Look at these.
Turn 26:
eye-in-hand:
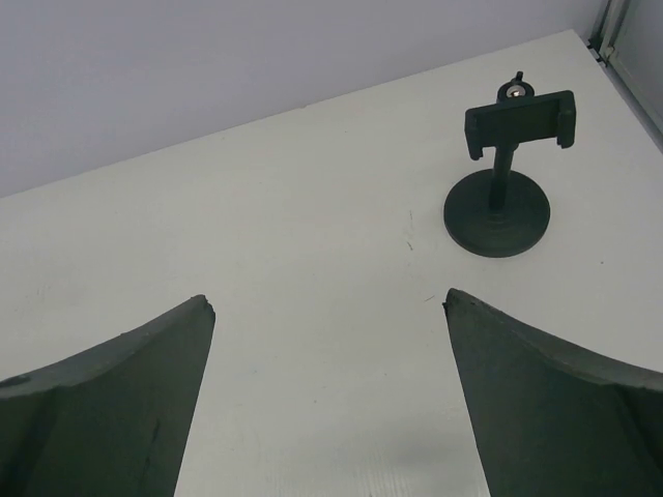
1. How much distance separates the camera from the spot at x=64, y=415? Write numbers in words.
seven centimetres
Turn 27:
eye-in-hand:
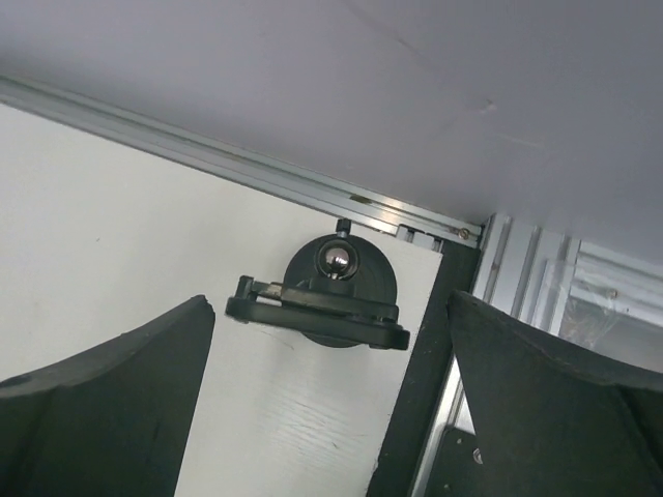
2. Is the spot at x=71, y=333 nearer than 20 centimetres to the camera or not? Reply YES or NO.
NO
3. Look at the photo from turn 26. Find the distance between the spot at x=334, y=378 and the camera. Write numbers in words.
forty-two centimetres
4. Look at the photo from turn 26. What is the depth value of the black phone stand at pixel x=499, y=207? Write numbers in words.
forty-four centimetres
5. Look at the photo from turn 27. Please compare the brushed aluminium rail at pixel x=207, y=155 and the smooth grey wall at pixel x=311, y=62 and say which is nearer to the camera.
the smooth grey wall
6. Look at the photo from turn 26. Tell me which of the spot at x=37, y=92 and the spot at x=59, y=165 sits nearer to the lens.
the spot at x=37, y=92
